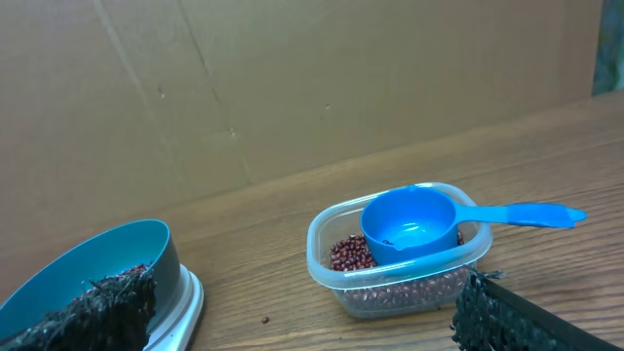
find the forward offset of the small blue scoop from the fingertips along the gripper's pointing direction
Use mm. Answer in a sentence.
For the fingertips to be even with the small blue scoop, the arm must advance 210 mm.
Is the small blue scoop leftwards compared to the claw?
Nope
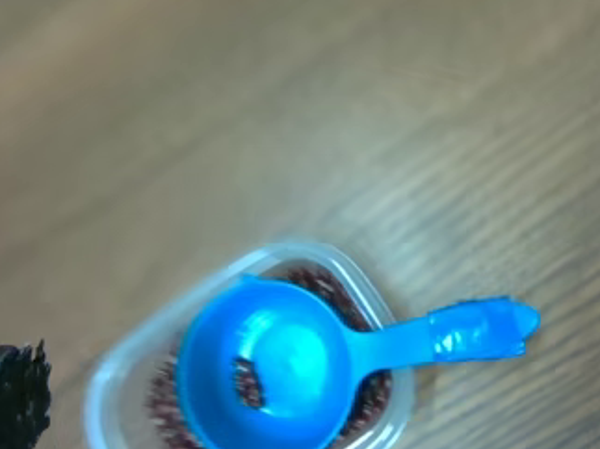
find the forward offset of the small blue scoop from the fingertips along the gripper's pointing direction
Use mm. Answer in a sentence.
For the fingertips to be even with the small blue scoop, the arm must advance 193 mm.
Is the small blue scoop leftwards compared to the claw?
Yep
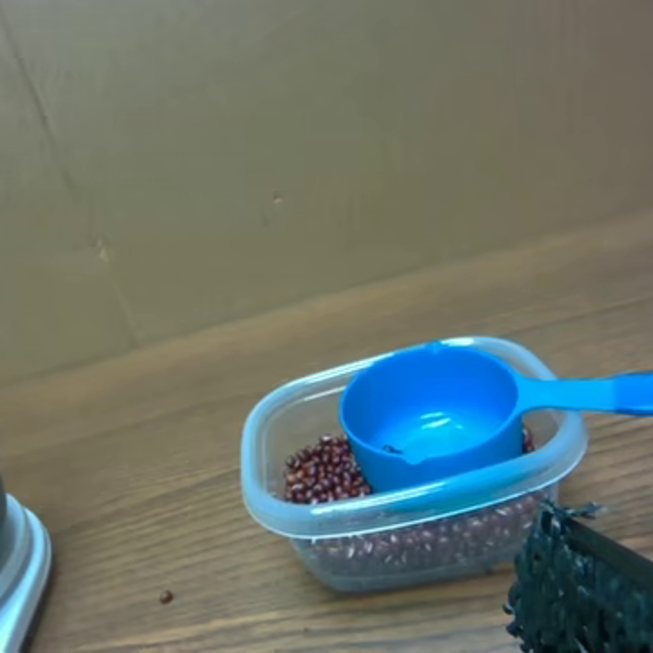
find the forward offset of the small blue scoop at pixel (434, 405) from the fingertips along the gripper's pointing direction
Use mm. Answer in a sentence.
For the fingertips to be even with the small blue scoop at pixel (434, 405), the arm must advance 210 mm.
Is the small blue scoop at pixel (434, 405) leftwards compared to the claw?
Nope
